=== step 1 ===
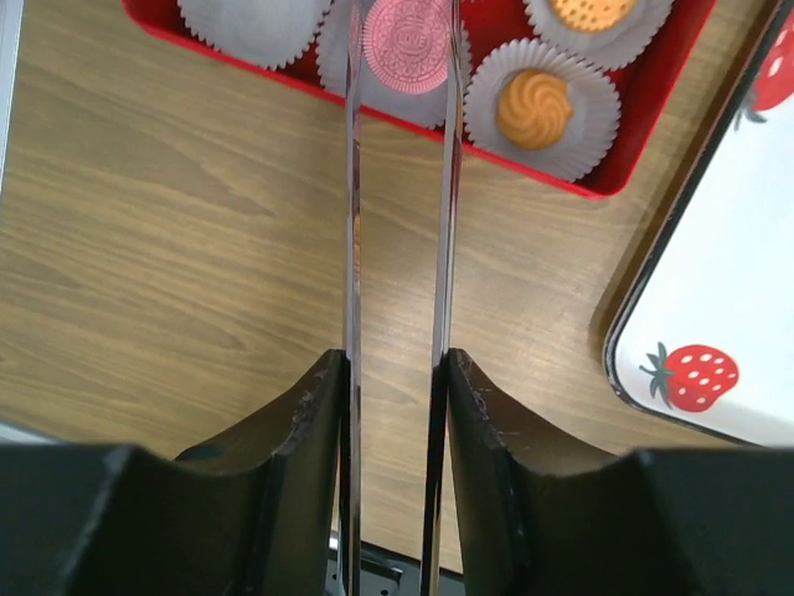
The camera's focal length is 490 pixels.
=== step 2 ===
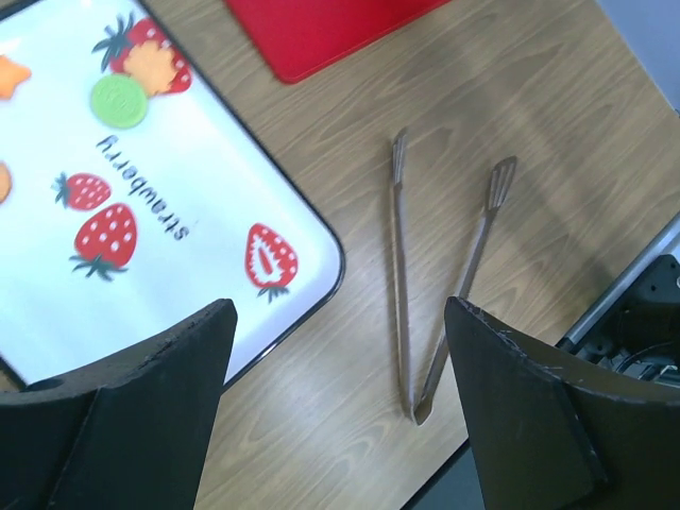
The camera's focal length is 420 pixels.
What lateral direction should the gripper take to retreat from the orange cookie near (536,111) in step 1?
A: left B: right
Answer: A
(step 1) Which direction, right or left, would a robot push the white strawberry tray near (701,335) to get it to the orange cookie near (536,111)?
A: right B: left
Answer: B
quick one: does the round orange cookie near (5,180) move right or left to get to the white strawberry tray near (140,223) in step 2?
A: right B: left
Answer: A
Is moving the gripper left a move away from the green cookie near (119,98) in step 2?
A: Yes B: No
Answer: B
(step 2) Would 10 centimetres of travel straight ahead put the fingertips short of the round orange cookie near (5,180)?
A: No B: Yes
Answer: B
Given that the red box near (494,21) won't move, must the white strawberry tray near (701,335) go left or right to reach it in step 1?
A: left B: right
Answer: A
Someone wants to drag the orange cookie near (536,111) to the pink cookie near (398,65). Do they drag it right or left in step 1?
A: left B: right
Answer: A
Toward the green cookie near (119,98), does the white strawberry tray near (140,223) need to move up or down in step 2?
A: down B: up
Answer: B
